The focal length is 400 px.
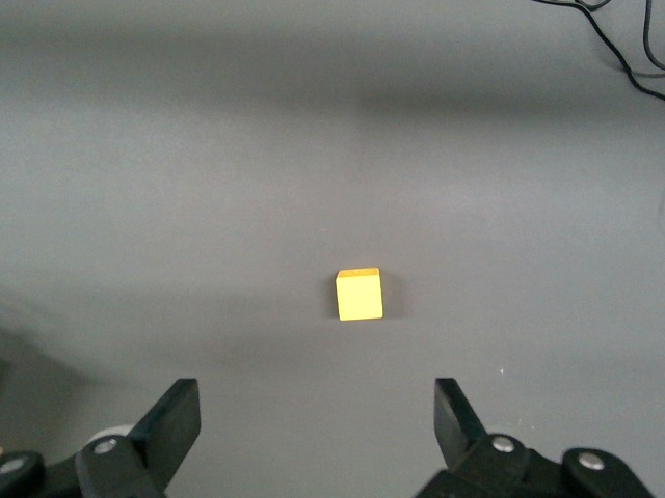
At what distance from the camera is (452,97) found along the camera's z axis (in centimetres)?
47.4

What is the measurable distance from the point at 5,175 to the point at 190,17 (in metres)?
0.317

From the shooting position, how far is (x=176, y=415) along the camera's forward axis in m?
0.132

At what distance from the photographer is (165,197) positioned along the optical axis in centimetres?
50.9

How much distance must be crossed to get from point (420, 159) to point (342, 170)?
0.095 meters

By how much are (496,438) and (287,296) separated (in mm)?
420

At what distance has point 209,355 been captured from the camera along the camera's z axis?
0.531 metres

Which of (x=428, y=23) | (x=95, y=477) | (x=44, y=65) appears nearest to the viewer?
(x=95, y=477)

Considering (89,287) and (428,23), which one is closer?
(428,23)

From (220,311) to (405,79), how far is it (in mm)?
369

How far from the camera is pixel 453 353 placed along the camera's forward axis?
511mm

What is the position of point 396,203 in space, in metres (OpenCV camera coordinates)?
(0.075, -0.057, 0.493)

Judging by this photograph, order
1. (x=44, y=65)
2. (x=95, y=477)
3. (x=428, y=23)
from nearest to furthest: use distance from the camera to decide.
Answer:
(x=95, y=477), (x=428, y=23), (x=44, y=65)

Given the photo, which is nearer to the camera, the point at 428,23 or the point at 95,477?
the point at 95,477

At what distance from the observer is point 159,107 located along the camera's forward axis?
1.626ft

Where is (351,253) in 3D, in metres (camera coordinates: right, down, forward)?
(0.021, 0.004, 0.503)

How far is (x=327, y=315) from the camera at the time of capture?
0.515 metres

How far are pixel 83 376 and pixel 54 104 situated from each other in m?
0.360

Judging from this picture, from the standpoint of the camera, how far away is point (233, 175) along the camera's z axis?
0.500m

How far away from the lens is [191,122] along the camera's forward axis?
1.626 ft

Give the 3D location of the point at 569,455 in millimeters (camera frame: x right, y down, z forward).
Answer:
(58, 51, 98)

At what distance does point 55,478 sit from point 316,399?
45.3 centimetres
